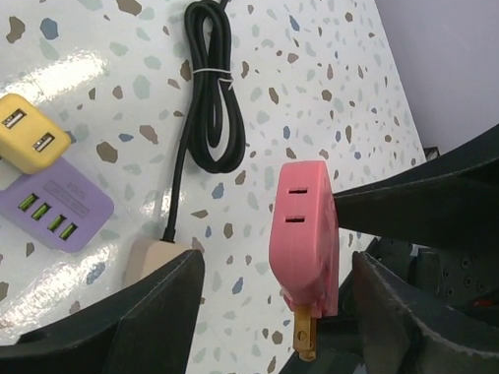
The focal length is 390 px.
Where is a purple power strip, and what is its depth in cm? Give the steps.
Pixel: (73, 199)
Endpoints: (18, 226), (70, 164)
Apparent size = √((70 − 18)² + (226 − 164)²) = 81 px
Real size ≈ 5.1 cm
Depth = focal length × real size / apparent size = 390 × 5.1 / 81 = 24.6 cm
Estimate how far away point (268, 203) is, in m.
0.440
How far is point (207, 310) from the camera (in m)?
0.379
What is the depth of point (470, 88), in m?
0.645
